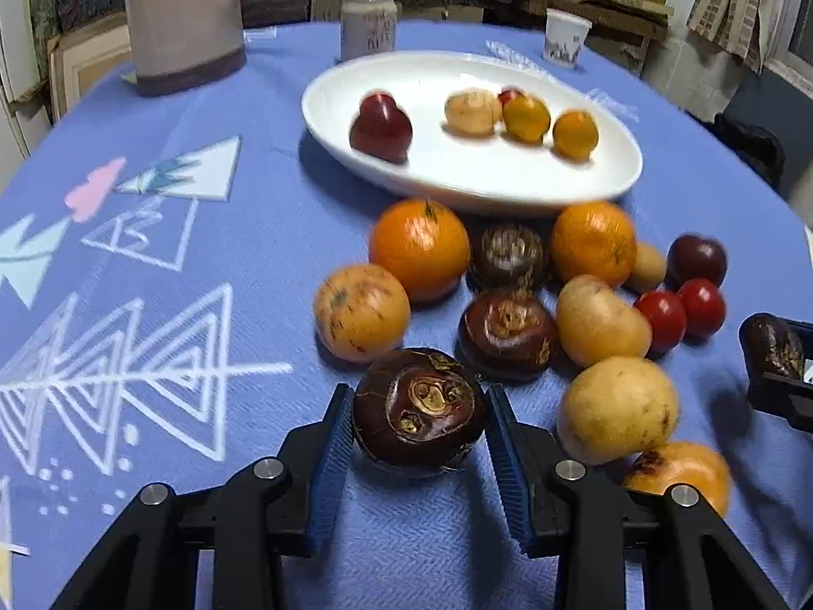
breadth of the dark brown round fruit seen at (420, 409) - 1.5 inches
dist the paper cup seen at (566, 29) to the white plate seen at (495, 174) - 16.2 inches
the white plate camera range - 9.9 inches
